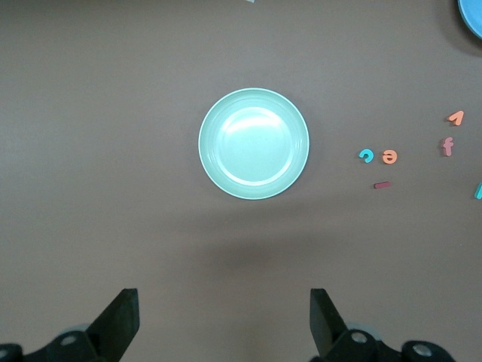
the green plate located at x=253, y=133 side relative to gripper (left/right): Right
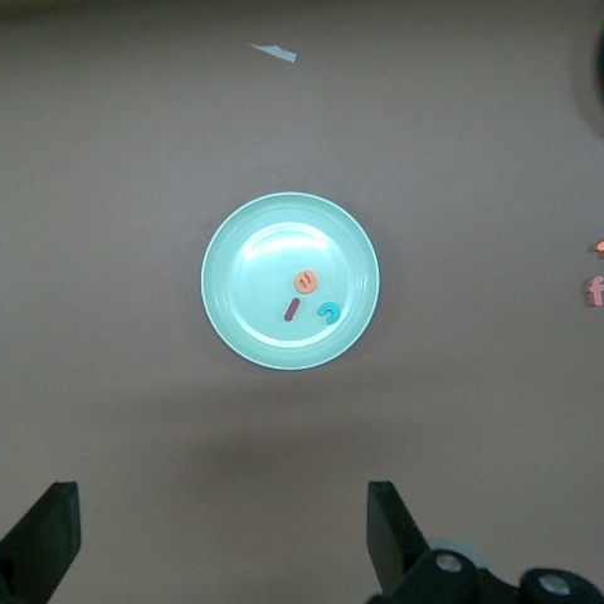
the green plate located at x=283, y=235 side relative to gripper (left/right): Right
